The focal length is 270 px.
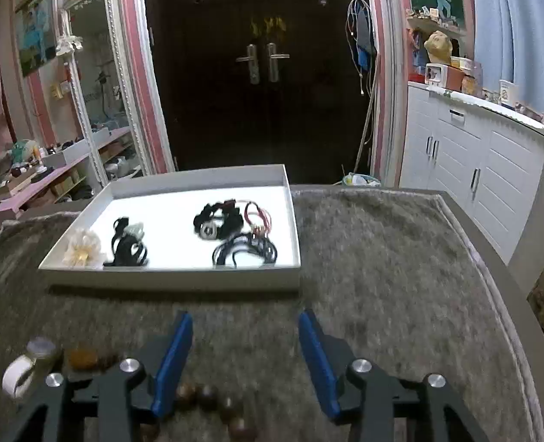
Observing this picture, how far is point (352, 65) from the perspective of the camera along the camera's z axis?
141.8cm

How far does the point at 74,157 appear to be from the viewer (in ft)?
4.10

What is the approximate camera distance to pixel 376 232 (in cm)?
32.4

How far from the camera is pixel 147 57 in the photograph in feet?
4.38

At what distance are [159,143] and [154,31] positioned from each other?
813 mm

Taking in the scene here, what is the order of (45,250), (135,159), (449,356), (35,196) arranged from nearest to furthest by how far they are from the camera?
(449,356) → (45,250) → (35,196) → (135,159)

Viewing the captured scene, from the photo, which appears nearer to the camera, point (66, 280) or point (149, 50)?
point (66, 280)

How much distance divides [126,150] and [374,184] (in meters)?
1.96

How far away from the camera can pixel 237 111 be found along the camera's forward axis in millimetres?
1627

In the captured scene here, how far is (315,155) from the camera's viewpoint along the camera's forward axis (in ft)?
5.83

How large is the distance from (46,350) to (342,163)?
1862mm

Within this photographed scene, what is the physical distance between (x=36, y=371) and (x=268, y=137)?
174.1 cm

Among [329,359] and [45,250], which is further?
[45,250]

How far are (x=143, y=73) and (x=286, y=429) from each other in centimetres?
178.7

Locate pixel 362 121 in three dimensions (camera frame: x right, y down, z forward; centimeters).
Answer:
(61.6, -66.8, 161.9)

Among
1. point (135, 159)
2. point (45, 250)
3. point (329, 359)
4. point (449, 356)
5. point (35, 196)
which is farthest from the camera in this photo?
point (135, 159)

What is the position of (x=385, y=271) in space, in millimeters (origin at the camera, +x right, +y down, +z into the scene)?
(125, 52, 266)

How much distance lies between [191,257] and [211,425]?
0.19m

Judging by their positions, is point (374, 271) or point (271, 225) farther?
point (271, 225)

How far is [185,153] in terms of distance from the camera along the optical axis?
1.80 meters

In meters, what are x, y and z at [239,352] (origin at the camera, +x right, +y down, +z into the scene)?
(-0.025, 0.106, 0.195)

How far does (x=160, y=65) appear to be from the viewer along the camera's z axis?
1.43 meters

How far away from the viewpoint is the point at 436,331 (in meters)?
0.20
